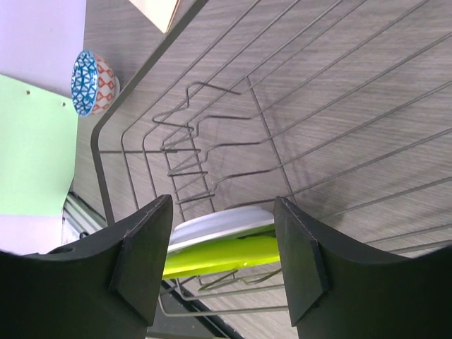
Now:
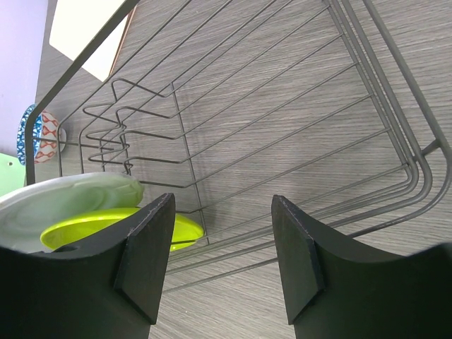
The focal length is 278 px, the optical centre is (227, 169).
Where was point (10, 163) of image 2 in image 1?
[64, 104]
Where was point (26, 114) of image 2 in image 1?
[79, 59]
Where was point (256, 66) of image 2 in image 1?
[365, 52]
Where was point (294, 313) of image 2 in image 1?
on the gripper
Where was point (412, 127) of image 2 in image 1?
out of view
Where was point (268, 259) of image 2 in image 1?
hidden
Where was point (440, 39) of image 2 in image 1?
out of view
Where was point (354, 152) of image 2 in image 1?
out of view
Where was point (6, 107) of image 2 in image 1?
[56, 44]
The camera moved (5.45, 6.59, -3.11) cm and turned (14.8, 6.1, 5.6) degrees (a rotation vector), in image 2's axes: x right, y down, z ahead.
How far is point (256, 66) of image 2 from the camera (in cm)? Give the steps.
In image 1: (365, 52)
Lens distortion: small
Without the rotation = (365, 52) rotated by (-14.8, -6.1, -5.6) degrees = (314, 123)
Shift in x = 314 − 256 = 58 px
Pixels from centre = 314 − 227 = 87 px
Depth = (focal length × move right − pixels from centre × move ahead) / shift = (278 × 5.45 − 87 × (-3.11)) / 58 = (1515.1 − (-270.57)) / 58 = 1785.67 / 58 = 30.8 cm
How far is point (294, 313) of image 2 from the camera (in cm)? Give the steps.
In image 1: it moves with the camera, so can't triangulate
Depth ≈ 10.0 cm
